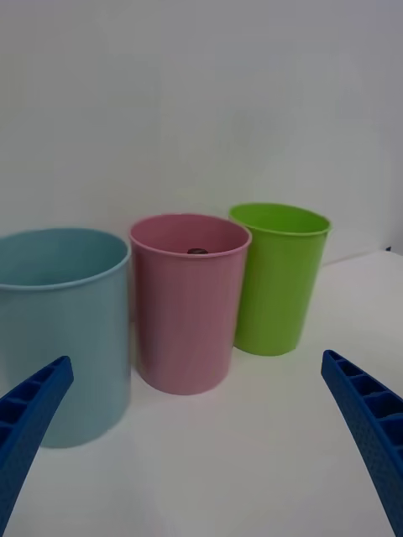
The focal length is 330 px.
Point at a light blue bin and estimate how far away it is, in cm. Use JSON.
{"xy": [63, 336], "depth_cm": 31.9}
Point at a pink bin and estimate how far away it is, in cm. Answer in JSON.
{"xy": [189, 314], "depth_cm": 41.0}
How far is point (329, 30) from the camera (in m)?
0.574
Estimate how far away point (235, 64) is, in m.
0.516
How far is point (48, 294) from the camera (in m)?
0.295
